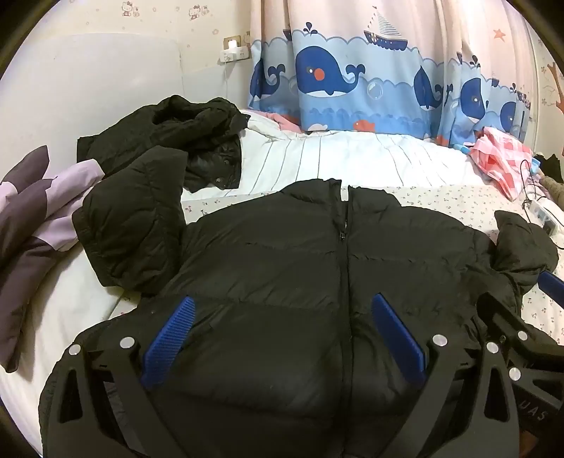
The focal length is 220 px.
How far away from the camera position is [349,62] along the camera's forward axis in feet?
2.086

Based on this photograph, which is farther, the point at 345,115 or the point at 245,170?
the point at 345,115

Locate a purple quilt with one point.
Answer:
(31, 218)

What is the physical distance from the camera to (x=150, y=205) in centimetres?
21.7

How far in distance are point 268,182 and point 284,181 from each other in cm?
4.3

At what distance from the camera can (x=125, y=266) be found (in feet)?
0.708

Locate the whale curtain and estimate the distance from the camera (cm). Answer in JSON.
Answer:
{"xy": [352, 81], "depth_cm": 68.1}

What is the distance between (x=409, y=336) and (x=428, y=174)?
0.650 metres

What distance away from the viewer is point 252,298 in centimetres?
23.0

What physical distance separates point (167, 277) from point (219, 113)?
44.7 centimetres

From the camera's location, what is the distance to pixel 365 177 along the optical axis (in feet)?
1.798

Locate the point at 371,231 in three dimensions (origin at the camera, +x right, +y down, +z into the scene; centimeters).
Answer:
(13.4, -0.7, 31.2)

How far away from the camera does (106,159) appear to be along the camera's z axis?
0.400 meters

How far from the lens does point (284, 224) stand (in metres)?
0.330

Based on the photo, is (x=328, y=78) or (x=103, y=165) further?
(x=328, y=78)

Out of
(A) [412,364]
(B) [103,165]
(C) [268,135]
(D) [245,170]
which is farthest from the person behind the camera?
(C) [268,135]

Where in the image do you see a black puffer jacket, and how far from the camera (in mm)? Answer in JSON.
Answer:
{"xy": [282, 268], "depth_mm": 262}

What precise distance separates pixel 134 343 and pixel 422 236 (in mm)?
364

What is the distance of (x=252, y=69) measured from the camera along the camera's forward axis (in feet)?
2.368

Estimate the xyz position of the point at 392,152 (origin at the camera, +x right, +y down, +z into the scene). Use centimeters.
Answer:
(36.2, -27.5, 61.5)
